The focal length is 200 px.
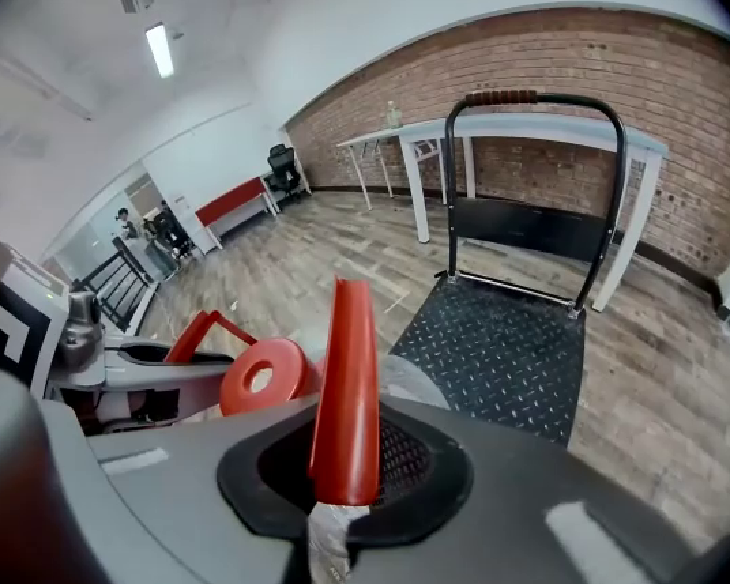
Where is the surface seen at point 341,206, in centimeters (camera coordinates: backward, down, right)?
(-254.9, -113.1, -30.5)

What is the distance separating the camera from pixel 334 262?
5.098ft

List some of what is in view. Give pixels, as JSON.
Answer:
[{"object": "cap", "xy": [262, 377]}]

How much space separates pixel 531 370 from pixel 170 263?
501.3 centimetres

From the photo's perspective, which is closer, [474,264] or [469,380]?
[469,380]

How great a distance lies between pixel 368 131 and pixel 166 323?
10.354 ft

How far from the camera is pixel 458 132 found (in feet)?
2.41

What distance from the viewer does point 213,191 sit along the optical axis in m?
2.96

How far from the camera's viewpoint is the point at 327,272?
1.47 metres

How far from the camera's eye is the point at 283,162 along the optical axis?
9.736ft

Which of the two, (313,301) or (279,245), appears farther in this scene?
(279,245)

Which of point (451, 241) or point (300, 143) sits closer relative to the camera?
point (451, 241)

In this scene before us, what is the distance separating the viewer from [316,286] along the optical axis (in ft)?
4.53

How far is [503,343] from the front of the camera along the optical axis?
579mm

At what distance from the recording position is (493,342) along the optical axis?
59.4 cm

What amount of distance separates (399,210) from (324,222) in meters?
0.88

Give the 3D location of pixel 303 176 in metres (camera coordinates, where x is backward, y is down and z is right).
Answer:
(-3.660, -2.334, -1.220)

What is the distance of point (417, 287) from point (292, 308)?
793 millimetres
